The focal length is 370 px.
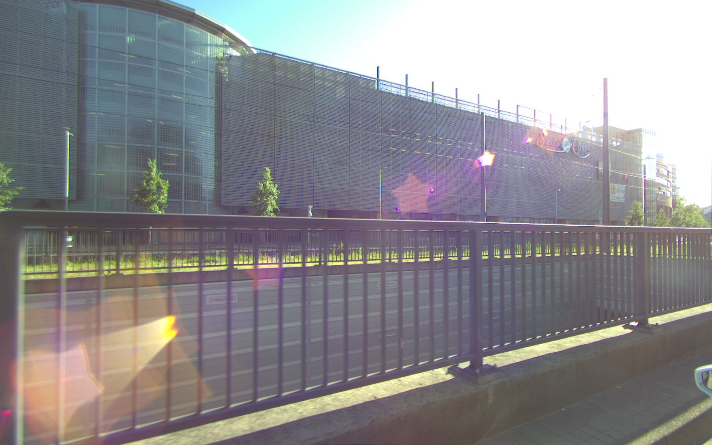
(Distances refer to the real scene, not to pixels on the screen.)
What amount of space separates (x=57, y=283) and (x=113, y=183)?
35312 mm

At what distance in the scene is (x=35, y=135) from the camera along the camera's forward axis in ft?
120

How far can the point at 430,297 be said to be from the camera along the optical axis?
12.5 m

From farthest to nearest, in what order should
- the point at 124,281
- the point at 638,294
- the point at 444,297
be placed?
the point at 444,297, the point at 124,281, the point at 638,294

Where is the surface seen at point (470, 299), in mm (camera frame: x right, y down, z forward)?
(4097, 2640, 13445)

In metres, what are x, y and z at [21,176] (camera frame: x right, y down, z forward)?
(-31.30, -4.35, 33.92)

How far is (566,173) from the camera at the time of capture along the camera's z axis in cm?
7813

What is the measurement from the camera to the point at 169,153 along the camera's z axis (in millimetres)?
41667

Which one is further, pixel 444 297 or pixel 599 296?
pixel 444 297

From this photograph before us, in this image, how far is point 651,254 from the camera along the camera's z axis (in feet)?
13.2

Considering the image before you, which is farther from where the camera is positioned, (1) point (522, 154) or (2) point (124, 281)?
(1) point (522, 154)

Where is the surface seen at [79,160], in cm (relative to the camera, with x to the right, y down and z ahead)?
(-2789, -619, 3649)

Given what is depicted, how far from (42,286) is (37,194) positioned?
39337mm

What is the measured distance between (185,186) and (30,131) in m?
13.8

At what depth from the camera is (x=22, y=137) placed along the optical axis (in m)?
33.9

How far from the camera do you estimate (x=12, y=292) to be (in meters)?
7.10

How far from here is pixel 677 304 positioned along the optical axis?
14.0ft

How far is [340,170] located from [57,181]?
104ft

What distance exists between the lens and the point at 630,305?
3.78 m

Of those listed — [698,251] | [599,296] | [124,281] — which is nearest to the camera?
[599,296]

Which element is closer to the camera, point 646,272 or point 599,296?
point 599,296

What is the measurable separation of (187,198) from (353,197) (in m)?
22.1

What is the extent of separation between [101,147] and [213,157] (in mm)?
10783
